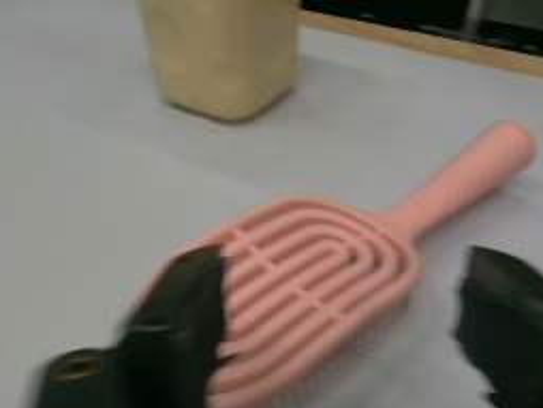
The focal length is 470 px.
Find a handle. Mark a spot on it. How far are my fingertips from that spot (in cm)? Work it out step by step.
Where the fingertips would meet: pixel (333, 282), depth ≈ 11.2 cm
Handle: pixel (497, 154), depth ≈ 23.7 cm
Forward = object depth - fingertip depth = 23.7 - 11.2 = 12.5 cm
Right of the fingertips ≈ 9.4 cm
Down from the fingertips ≈ -5.8 cm
Distance = √(forward² + right² + down²) = √(12.5² + 9.4² + (-5.8)²) = 16.7 cm
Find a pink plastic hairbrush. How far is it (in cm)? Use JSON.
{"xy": [321, 255], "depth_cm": 19.0}
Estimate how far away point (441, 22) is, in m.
1.591
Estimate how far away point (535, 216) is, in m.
0.251
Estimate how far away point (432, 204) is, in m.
0.221
